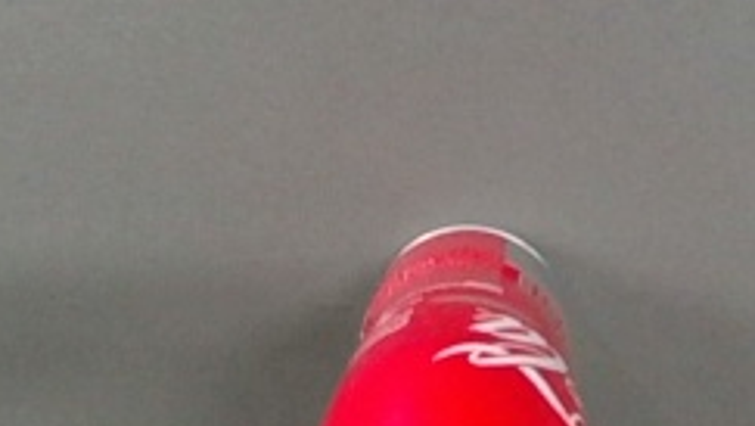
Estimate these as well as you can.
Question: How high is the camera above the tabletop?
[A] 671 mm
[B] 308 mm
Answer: B

